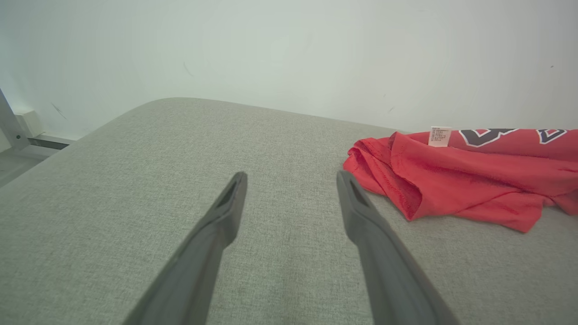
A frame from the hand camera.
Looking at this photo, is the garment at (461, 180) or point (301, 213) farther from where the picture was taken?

the garment at (461, 180)

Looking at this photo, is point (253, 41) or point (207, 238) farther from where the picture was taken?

point (253, 41)

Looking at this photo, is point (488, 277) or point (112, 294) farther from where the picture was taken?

point (488, 277)

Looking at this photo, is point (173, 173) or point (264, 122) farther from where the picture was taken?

point (264, 122)

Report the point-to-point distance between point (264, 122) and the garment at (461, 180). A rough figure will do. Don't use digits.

thirty centimetres

